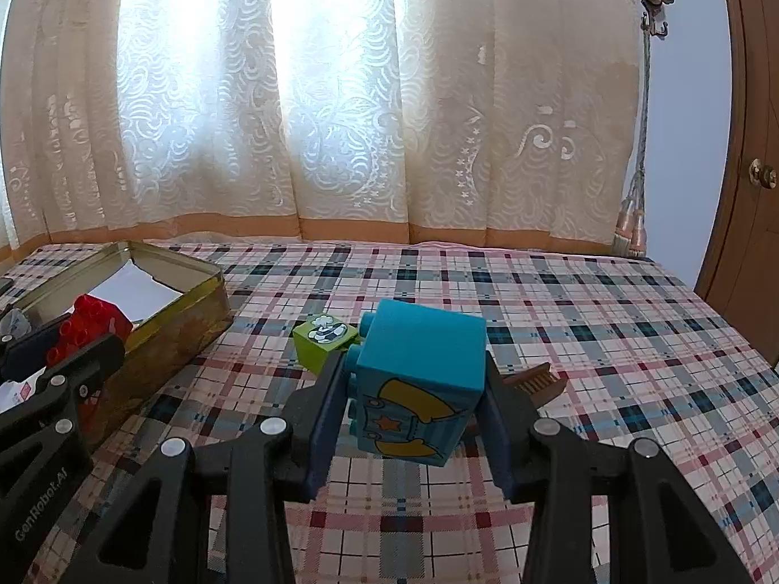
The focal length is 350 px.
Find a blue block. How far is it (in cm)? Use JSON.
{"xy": [417, 366], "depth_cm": 10.0}
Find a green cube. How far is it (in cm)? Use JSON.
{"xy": [319, 336], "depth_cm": 22.8}
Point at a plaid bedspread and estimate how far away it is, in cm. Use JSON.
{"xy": [391, 537], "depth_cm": 13.1}
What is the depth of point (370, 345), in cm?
10.6
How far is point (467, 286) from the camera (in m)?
0.363
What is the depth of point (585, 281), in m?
0.383
